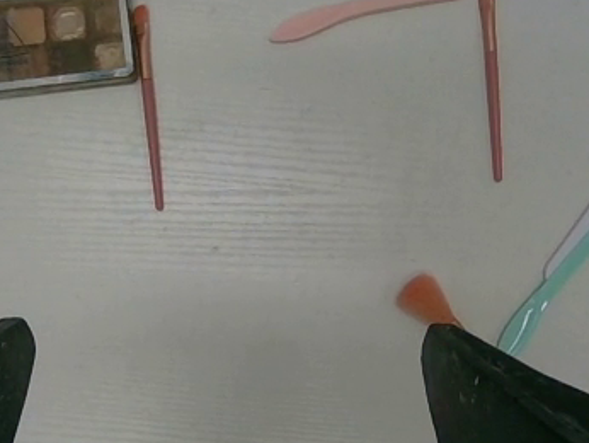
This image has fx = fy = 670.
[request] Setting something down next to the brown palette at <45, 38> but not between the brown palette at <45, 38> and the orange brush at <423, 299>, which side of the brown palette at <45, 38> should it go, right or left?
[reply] Left.
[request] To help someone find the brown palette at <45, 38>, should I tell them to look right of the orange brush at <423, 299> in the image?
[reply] No.
